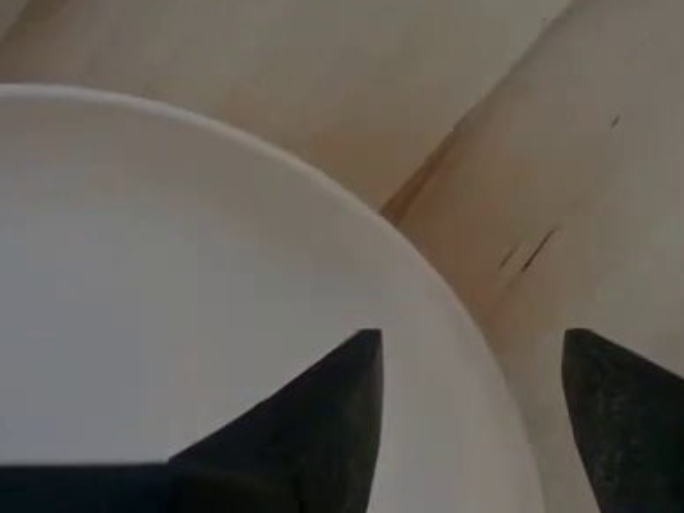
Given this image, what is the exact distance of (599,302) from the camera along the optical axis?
0.385 ft

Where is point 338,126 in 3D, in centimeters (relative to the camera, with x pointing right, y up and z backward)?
(0.0, 2.6, -11.5)

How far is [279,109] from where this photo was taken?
0.12m

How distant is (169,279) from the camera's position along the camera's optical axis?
0.12m

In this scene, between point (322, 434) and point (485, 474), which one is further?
point (485, 474)

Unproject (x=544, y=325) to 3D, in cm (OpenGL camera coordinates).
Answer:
(4.4, -1.5, -11.9)

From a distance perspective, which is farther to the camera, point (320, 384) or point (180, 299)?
point (180, 299)

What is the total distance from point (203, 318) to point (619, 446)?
0.08 meters

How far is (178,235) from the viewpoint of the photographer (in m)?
0.11

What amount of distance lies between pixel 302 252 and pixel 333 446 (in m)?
0.05

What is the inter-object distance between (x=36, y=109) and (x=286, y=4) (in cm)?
4.7

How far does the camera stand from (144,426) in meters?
0.12

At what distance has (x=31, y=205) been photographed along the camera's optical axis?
0.11 m

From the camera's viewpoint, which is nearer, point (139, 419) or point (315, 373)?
point (315, 373)

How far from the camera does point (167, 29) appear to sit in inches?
4.50

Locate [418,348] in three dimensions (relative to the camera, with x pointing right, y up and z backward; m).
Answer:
(0.015, -0.018, -0.111)

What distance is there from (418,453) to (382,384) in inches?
0.87

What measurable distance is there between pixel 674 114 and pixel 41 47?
12.5 cm

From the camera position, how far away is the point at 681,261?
0.377 feet

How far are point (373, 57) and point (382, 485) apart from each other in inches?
3.42

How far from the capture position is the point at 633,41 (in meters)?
0.11
